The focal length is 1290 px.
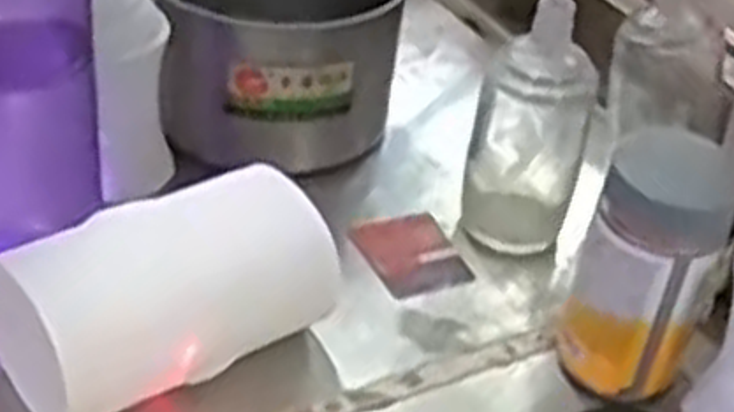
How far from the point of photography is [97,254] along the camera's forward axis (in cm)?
50.1

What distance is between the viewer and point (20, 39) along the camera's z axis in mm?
539

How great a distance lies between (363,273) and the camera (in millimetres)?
597

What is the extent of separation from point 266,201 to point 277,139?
12.5 cm

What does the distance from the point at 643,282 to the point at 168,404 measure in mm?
195

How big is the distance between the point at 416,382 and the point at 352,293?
0.198 ft

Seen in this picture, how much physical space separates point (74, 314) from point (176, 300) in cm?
3.8

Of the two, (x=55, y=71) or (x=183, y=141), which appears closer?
(x=55, y=71)

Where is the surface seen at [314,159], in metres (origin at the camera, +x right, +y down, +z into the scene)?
(-0.027, -0.024, 0.665)

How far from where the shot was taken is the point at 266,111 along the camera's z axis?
2.051ft

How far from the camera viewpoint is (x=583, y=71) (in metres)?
0.589

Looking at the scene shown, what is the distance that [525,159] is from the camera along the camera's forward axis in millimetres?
679

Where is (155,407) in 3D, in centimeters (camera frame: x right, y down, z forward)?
(-8.5, 8.1, 51.8)

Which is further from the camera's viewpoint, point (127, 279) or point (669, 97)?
point (669, 97)

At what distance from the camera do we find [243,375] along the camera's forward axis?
0.541 m

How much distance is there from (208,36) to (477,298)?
0.604ft

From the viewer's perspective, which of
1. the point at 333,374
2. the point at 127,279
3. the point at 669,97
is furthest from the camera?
the point at 669,97

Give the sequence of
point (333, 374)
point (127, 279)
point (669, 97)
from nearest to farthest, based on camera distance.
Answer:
point (127, 279) → point (333, 374) → point (669, 97)

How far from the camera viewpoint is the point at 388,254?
611 mm

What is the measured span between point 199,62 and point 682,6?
0.237m

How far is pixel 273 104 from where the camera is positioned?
24.59 inches

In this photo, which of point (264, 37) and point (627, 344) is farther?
point (264, 37)

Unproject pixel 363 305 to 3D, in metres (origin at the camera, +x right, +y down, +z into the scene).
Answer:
(-0.002, 0.045, 0.585)
